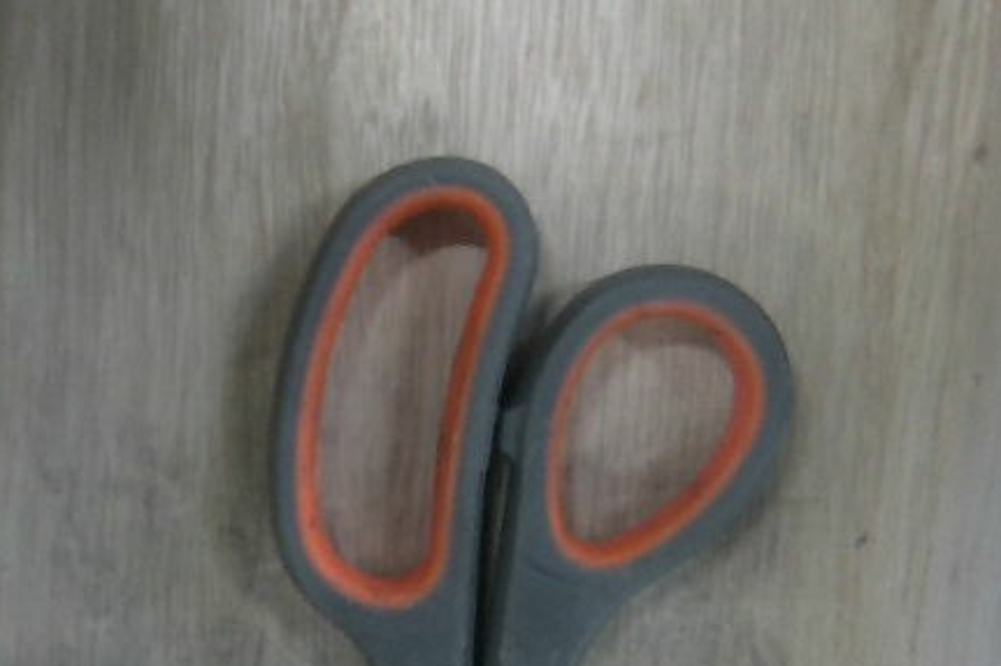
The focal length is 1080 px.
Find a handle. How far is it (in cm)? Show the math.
Pixel: (409, 620)
Edges: (274, 466), (481, 495)
Span in the image = sqrt((481 - 274)^2 + (495 - 466)^2) = 209 px
Actual span: about 3.2 cm
Distance from the camera = focal length * actual span / span in the image = 1080 * 3.2 / 209 = 16.5 cm
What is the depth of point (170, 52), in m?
0.164
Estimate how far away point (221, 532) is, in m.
0.177
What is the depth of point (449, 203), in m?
0.161
